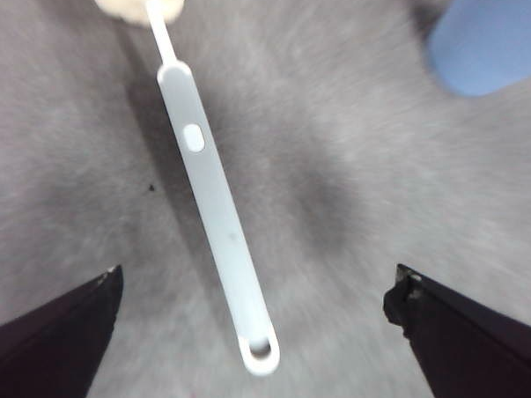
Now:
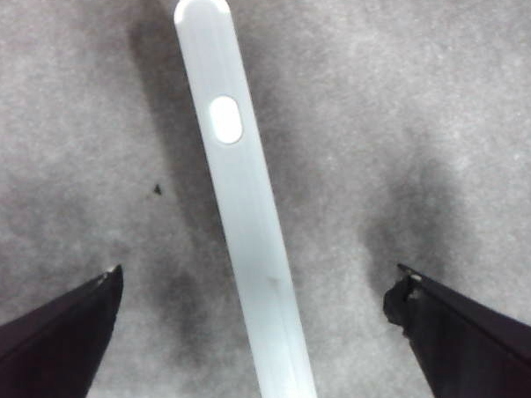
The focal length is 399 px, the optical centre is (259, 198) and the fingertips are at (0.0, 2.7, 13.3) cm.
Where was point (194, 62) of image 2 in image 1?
[171, 104]
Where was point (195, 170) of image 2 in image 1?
[176, 173]
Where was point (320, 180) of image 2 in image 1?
[258, 174]
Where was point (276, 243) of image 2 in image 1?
[232, 211]
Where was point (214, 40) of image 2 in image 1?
[183, 91]
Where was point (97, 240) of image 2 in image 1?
[113, 223]
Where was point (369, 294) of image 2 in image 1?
[297, 246]
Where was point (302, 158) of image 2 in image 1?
[246, 161]
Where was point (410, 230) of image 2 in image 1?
[320, 201]
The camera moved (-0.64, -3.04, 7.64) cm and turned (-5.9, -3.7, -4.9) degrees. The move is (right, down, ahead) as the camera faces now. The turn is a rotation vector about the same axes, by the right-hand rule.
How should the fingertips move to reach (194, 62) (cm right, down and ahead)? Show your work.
In image 1: (171, 104)
Lens distortion: small
Corrected for the turn = (171, 104) rotated by (5.9, 3.7, 4.9) degrees = (206, 54)
Parallax in x = 206 - 194 = 12 px
Pixels from centre = 206 - 259 = -53 px
Depth = (focal length * move right - pixels from centre * move ahead) / parallax = (399 * (-0.64) - (-53) * 7.64) / 12 = (-255.36 - (-404.92)) / 12 = 149.56 / 12 = 12.5 cm
Right of the camera = (x - centre x) * depth / focal length = (194 - 259) * 12.5 / 399 = -2.0 cm
Down from the camera = (y - centre y) * depth / focal length = (62 - 198) * 12.5 / 399 = -4.3 cm
From the fingertips = (right, down, depth) - fingertips = (-2.0, -4.3, 12.5) - (0.0, 2.7, 13.3) = (-2.0, -7.0, -0.8) cm
Would the fingertips close on that exact spot? no
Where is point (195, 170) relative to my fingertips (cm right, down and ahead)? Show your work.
In image 1: (176, 173)
Lens distortion: small
Corrected for the turn = (176, 173) rotated by (5.9, 3.7, 4.9) degrees = (206, 126)
Parallax in y = 126 - 170 = -44 px
Pixels from centre = 126 - 198 = -72 px
Depth = (focal length * move down - pixels from centre * move ahead) / parallax = (399 * (-3.04) - (-72) * 7.64) / (-44) = (-1212.96 - (-550.08)) / (-44) = -662.88 / (-44) = 15.1 cm
Right of the camera = (x - centre x) * depth / focal length = (195 - 259) * 15.1 / 399 = -2.4 cm
Down from the camera = (y - centre y) * depth / focal length = (170 - 198) * 15.1 / 399 = -1.1 cm
From the fingertips = (right, down, depth) - fingertips = (-2.4, -1.1, 15.1) - (0.0, 2.7, 13.3) = (-2.4, -3.8, 1.8) cm
Would the fingertips close on that exact spot? no
